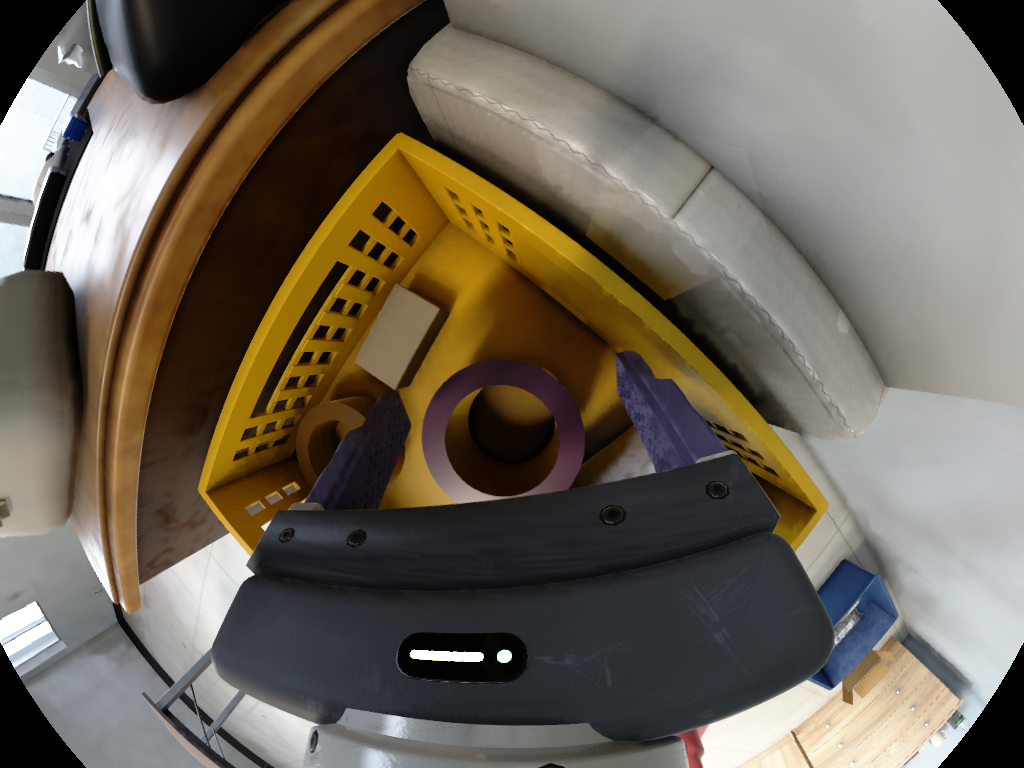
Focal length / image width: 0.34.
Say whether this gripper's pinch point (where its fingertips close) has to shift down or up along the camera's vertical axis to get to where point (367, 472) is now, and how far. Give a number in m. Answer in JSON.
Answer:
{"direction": "down", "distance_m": 0.028}

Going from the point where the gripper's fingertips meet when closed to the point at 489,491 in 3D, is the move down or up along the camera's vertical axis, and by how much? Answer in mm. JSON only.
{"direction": "down", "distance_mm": 56}

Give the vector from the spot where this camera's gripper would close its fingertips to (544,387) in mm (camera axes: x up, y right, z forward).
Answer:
(1, 18, 19)

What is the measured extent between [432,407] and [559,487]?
79mm

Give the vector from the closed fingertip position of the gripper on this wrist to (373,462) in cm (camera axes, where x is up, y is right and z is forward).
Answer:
(-2.6, -4.9, -3.5)

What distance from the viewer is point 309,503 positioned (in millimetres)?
86

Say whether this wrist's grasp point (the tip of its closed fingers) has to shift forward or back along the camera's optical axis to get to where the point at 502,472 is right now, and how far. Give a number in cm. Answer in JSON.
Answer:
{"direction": "forward", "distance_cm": 6.5}

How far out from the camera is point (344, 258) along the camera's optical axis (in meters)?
0.159

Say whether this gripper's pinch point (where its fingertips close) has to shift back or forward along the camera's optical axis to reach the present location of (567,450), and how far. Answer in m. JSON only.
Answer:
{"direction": "forward", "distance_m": 0.020}

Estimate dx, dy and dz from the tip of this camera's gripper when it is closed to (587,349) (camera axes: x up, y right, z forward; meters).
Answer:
(0.026, 0.053, 0.075)

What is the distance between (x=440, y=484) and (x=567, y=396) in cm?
8.3

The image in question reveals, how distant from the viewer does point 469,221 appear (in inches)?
7.49

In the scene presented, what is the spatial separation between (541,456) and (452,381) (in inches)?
3.39

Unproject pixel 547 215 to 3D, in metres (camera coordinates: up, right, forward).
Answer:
(0.084, 0.018, 0.158)

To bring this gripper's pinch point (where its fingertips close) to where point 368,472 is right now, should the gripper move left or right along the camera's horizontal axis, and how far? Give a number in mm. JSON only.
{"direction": "left", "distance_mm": 49}

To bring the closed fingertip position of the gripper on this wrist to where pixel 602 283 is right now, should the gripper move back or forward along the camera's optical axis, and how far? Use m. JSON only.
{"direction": "back", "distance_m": 0.026}

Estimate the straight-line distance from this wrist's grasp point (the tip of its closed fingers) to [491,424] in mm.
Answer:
88

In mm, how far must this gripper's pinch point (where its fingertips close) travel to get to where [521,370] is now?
23

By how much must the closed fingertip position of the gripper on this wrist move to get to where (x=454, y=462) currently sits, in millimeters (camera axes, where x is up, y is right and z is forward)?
(-40, -30, 32)

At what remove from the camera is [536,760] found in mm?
20
